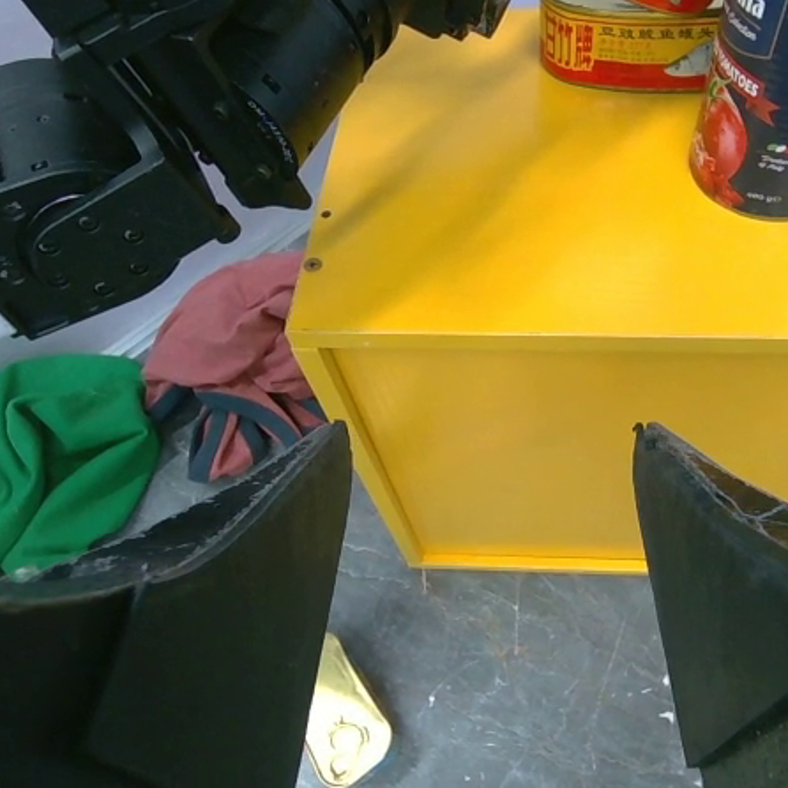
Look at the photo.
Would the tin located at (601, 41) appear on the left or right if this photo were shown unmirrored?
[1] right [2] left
1
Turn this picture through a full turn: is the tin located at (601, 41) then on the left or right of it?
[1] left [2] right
2
